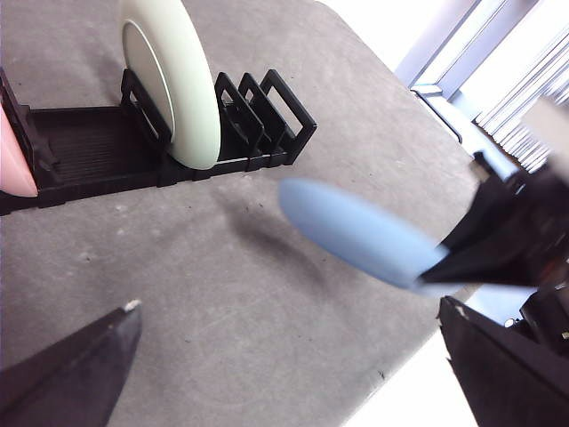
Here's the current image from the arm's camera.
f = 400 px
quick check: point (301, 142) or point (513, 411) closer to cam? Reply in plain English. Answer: Looks like point (513, 411).
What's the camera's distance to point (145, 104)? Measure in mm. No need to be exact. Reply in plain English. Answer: Roughly 439mm.
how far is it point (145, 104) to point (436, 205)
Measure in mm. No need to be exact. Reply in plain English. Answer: Close to 532mm.
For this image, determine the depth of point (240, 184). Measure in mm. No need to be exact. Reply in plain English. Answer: Maybe 535mm.
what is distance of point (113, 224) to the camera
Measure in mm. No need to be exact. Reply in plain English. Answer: That's 413mm.
